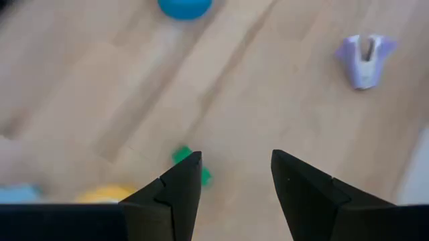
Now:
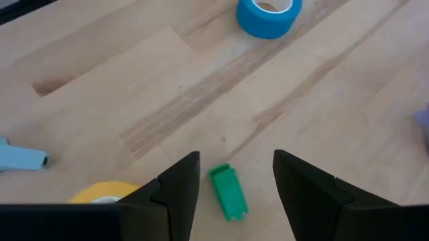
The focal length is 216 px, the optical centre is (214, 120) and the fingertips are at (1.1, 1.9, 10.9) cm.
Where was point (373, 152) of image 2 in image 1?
[306, 96]
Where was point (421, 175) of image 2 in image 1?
[346, 105]
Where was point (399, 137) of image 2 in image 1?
[325, 75]
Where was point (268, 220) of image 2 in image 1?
[233, 183]
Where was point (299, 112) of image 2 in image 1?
[237, 79]
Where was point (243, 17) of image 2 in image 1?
[163, 5]
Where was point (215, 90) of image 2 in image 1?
[159, 82]
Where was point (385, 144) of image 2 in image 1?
[315, 85]
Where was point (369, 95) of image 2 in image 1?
[296, 44]
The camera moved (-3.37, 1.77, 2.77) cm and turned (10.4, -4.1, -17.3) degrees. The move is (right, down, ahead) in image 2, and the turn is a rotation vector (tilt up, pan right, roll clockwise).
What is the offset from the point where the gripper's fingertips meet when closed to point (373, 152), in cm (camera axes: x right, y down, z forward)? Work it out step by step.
Match in image 1: (306, 96)
Lens distortion: small
Corrected for the turn = (306, 96) rotated by (-10.4, 4.1, 17.3) degrees = (323, 167)
Shift in x = 323 - 373 = -50 px
Pixels from centre = 323 - 214 = 109 px
Depth = (focal length · move right - pixels from centre · move ahead) / shift = (216 · (-3.37) - 109 · 2.77) / (-50) = (-727.92 - 301.93) / (-50) = -1029.85 / (-50) = 20.6 cm
Right of the camera = (x - centre x) · depth / focal length = (373 - 214) · 20.6 / 216 = 15.2 cm
Down from the camera = (y - centre y) · depth / focal length = (152 - 120) · 20.6 / 216 = 3.1 cm
Offset = (right, down, depth) - fingertips = (15.2, 3.1, 20.6) - (1.1, 1.9, 10.9) = (14.1, 1.2, 9.7) cm
Between the fingers? no
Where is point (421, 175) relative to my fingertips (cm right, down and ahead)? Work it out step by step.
Match in image 1: (346, 105)
Lens distortion: small
Corrected for the turn = (346, 105) rotated by (-10.4, 4.1, 17.3) degrees = (363, 189)
Shift in x = 363 - 421 = -58 px
Pixels from centre = 363 - 214 = 149 px
Depth = (focal length · move right - pixels from centre · move ahead) / shift = (216 · (-3.37) - 149 · 2.77) / (-58) = (-727.92 - 412.73) / (-58) = -1140.65 / (-58) = 19.7 cm
Right of the camera ≈ 19.1 cm
Down from the camera ≈ 5.1 cm
Offset = (right, down, depth) - fingertips = (19.1, 5.1, 19.7) - (1.1, 1.9, 10.9) = (18.0, 3.2, 8.8) cm
Between the fingers? no
